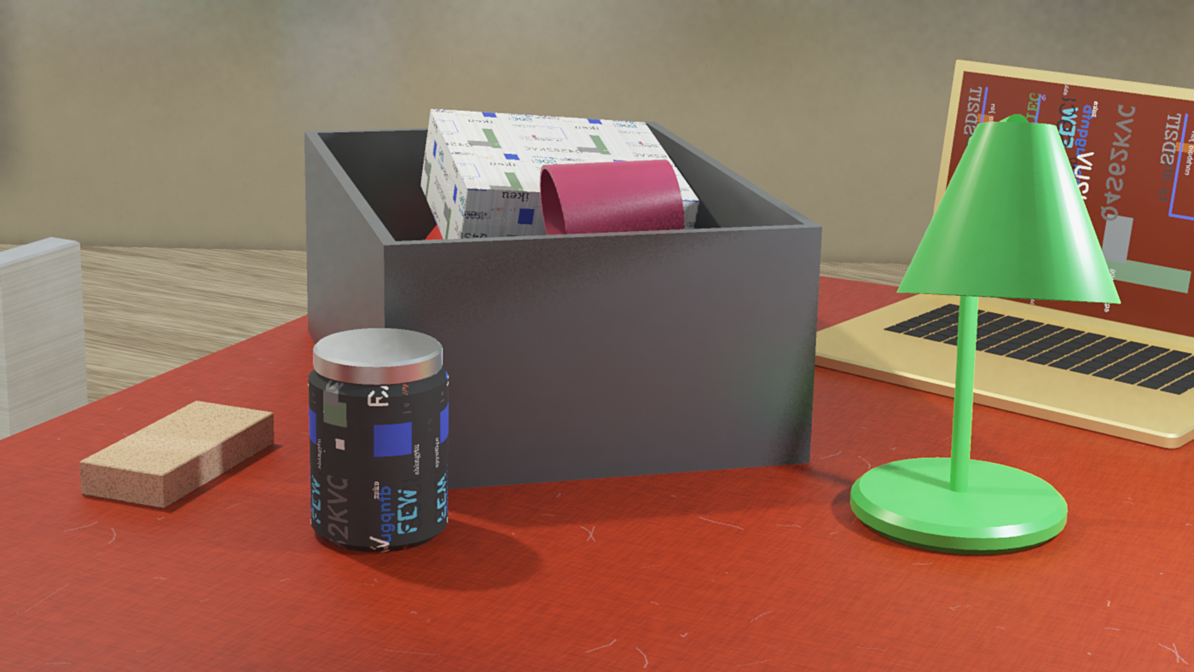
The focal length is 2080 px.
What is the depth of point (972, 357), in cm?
135.2
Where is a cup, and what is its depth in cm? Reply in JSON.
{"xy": [611, 197], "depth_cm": 144.4}
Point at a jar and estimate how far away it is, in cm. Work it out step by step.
Position in the image: (378, 439)
Edge pixels: (377, 328), (377, 552)
Span in the image = 552 - 328 = 224 px
True span ≈ 14.0 cm
Depth = focal length * true span / span in the image = 2080 * 14.0 / 224 = 130.0 cm
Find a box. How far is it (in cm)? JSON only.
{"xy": [176, 454], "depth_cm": 137.7}
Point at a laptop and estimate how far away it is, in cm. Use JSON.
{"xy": [1067, 343], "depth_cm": 171.4}
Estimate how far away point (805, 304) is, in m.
1.42
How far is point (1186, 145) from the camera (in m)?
1.71
